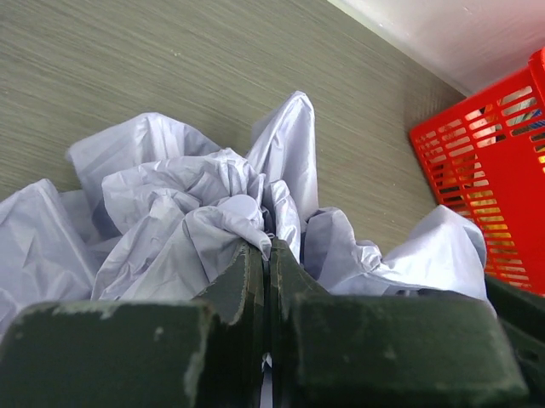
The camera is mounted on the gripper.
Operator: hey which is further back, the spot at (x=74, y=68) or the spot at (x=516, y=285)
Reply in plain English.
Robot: Between the spot at (x=516, y=285) and the spot at (x=74, y=68), the one that lies farther from the camera is the spot at (x=516, y=285).
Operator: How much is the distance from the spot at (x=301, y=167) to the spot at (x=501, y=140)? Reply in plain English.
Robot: The real-world distance between the spot at (x=301, y=167) and the spot at (x=501, y=140) is approximately 0.368m.
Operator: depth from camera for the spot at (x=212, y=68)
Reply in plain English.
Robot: The spot at (x=212, y=68) is at a depth of 0.442m.
